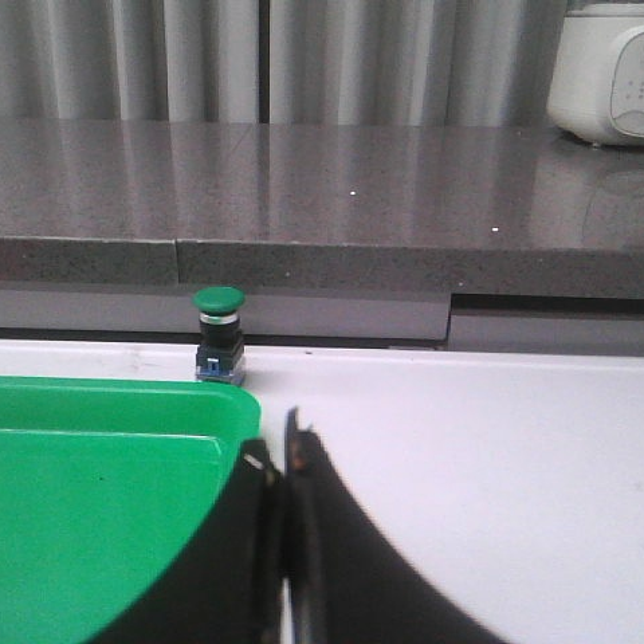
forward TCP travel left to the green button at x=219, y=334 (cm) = 34.1
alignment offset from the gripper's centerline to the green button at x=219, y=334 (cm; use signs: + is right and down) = -4.2, 11.6
